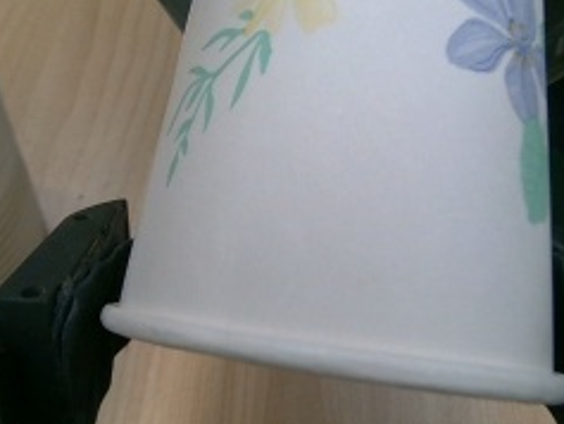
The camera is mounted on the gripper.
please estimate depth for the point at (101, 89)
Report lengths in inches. 9.7 inches or so.
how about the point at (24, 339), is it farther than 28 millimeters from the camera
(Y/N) Y
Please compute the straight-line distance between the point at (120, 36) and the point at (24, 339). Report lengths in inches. Estimated: 9.3 inches.
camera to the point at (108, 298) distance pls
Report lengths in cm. Somewhere near 7.9 centimeters.
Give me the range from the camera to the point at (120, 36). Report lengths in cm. Its depth is about 26.7 centimeters.
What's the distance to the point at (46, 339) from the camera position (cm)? The camera is 6.4 centimeters from the point at (46, 339).
